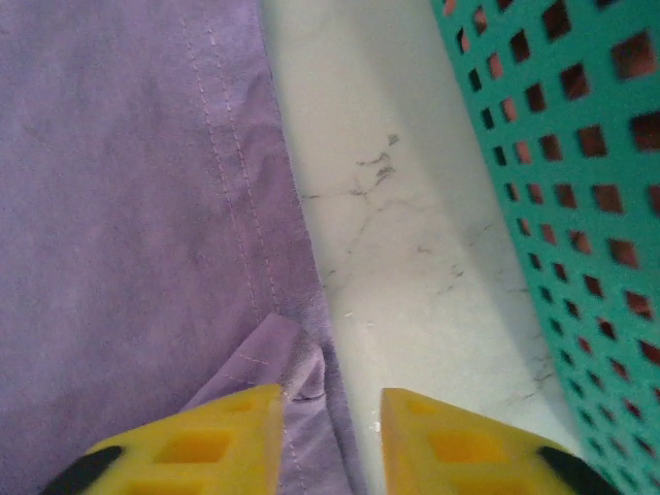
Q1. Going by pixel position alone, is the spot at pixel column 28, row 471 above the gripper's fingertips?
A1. No.

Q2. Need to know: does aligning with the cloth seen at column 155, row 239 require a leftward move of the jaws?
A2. yes

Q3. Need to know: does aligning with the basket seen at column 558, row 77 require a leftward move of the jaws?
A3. no

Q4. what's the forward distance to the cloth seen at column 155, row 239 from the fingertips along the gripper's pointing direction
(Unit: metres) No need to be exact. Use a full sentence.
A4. The forward distance from the fingertips along the approach axis to the cloth seen at column 155, row 239 is 0.04 metres.

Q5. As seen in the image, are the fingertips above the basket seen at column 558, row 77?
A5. No.

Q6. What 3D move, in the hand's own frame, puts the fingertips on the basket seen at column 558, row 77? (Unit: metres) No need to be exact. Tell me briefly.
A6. Go 0.04 metres right, 0.07 metres up and 0.01 metres forward.

